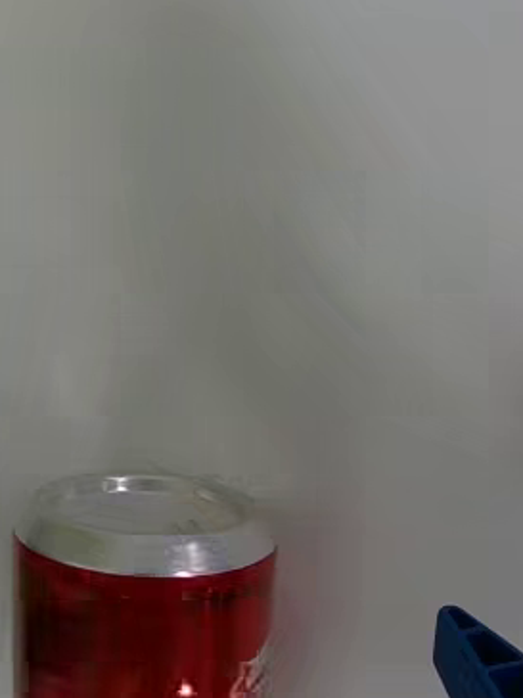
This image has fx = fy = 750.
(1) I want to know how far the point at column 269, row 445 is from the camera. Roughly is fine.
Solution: about 17 centimetres
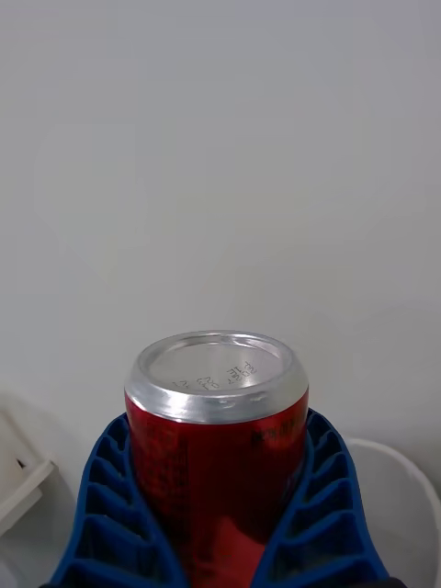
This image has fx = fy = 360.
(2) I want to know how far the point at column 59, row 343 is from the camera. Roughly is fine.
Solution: about 55 centimetres
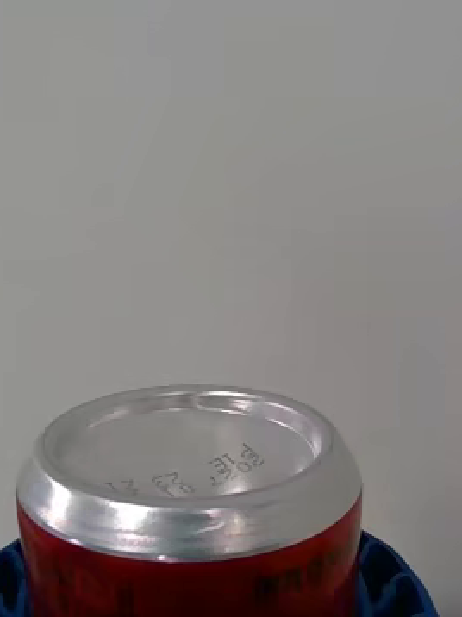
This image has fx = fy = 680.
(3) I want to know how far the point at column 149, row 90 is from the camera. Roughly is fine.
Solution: about 22 centimetres
